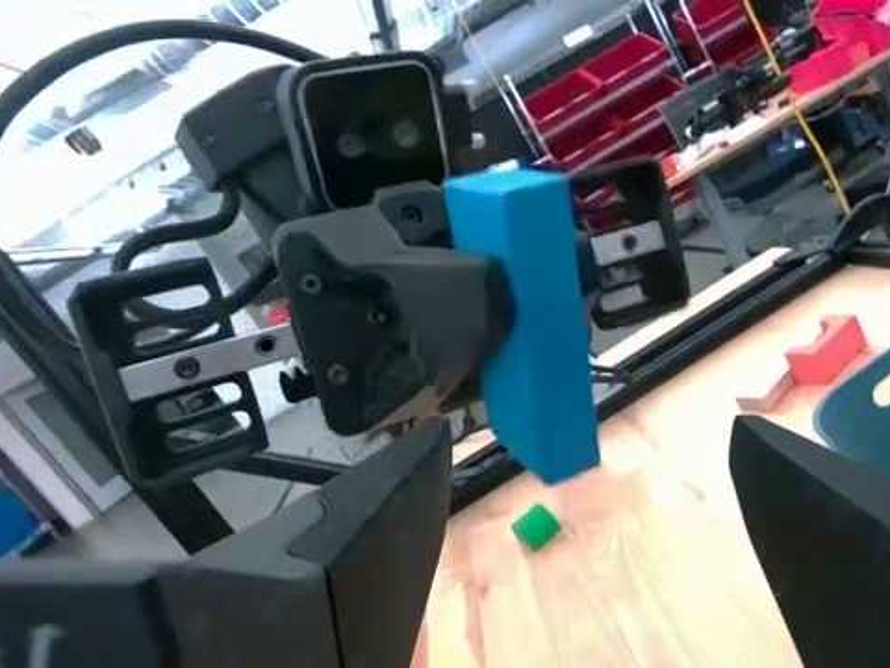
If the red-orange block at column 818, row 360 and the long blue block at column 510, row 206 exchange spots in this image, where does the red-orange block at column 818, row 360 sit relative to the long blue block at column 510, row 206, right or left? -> left
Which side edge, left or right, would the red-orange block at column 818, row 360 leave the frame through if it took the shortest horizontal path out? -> right
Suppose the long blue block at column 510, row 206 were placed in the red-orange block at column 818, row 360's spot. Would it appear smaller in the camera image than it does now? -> yes
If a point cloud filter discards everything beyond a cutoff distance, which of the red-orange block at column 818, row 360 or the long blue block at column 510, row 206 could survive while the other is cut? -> the long blue block
